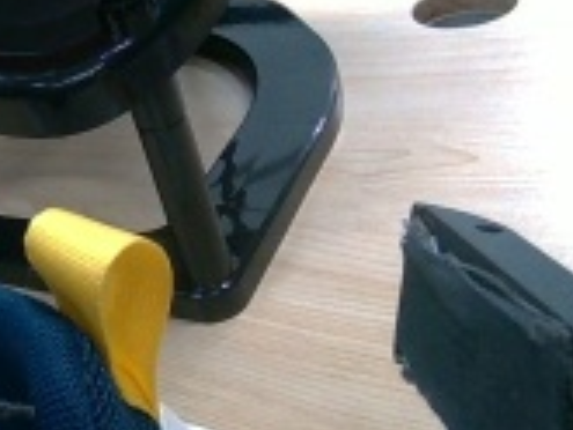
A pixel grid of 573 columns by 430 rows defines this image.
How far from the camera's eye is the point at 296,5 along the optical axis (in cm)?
45.2

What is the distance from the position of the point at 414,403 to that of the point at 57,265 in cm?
13.8

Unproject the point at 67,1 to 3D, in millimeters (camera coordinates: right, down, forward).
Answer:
(-67, -66, 223)

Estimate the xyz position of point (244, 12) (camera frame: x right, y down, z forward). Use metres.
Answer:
(-0.024, -0.113, 0.425)

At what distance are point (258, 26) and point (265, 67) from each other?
46 mm

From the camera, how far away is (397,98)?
1.160 ft

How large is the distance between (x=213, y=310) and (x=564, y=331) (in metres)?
0.192

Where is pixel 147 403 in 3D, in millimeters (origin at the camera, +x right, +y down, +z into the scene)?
(-24, 33, 131)

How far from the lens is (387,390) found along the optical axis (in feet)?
0.757

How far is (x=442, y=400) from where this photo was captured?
3.76 inches

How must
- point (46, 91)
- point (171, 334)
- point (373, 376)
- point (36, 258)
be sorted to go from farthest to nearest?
point (171, 334)
point (373, 376)
point (46, 91)
point (36, 258)

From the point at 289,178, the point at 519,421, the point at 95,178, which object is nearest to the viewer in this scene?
the point at 519,421

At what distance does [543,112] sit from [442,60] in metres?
0.063

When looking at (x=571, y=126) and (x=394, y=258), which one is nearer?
(x=394, y=258)

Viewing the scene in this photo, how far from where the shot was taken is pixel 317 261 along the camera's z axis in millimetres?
278

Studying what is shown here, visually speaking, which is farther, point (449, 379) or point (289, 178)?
point (289, 178)

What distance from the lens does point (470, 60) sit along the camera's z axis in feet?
1.207

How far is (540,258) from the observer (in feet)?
0.294

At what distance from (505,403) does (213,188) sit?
0.228 meters

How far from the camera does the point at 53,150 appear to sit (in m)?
0.374

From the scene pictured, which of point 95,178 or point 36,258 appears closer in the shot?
point 36,258

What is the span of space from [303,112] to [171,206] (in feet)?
0.374

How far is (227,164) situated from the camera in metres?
0.316
